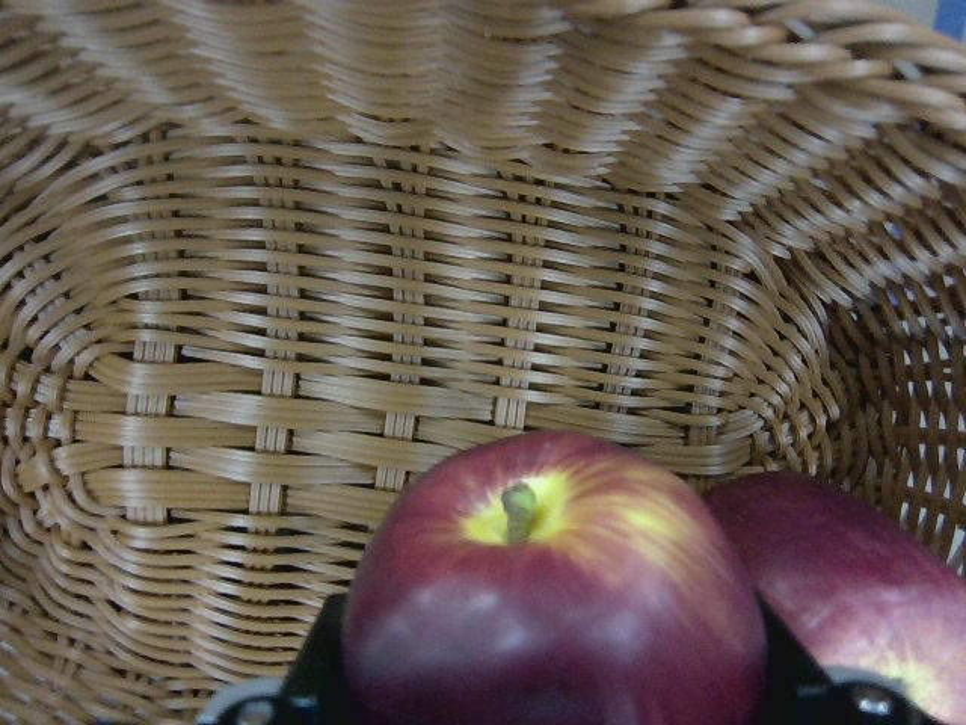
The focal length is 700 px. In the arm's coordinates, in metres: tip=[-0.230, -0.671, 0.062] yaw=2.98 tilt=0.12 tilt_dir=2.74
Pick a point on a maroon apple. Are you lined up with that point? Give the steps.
Maroon apple: at (548, 582)
Where the gripper would land: (504, 527)
Offset right in the picture ≈ -0.007 m (as if seen from straight overhead; perspective puts the point's pixel right of the landing spot)
Offset up in the picture ≈ 0.029 m (as if seen from straight overhead; perspective puts the point's pixel below the landing spot)
Picture right, in the arm's axes = (cos(yaw), sin(yaw)) = (cos(2.98), sin(2.98)) = (-0.987, 0.161)
Picture up, in the arm's axes = (-sin(yaw), cos(yaw)) = (-0.161, -0.987)
Move = offset right × picture right + offset up × picture up = -0.007 × (-0.987, 0.161) + 0.029 × (-0.161, -0.987) = (0.002, -0.030) m
Target = tip + move = (-0.230, -0.671) + (0.002, -0.030) = (-0.228, -0.701) m
Length of the move = √(0.002² + (-0.030)²) = 0.030 m
Lined up (within 0.02 m)? 0.030 ≥ 0.02, so no
